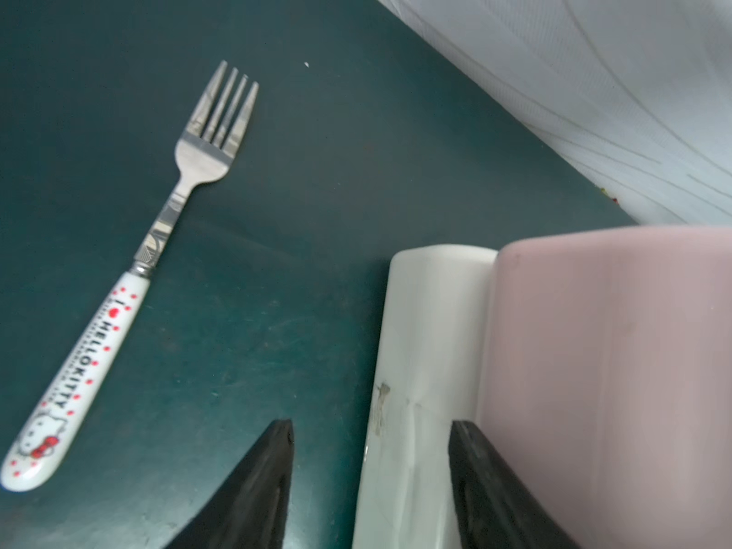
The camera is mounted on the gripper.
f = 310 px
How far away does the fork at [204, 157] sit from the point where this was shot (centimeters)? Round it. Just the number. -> 16
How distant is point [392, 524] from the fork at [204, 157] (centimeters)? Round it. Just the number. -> 19
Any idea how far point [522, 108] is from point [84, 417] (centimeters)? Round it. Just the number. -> 33
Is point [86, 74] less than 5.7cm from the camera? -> No
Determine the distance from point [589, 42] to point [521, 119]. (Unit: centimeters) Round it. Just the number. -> 7
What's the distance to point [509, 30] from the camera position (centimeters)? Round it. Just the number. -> 20
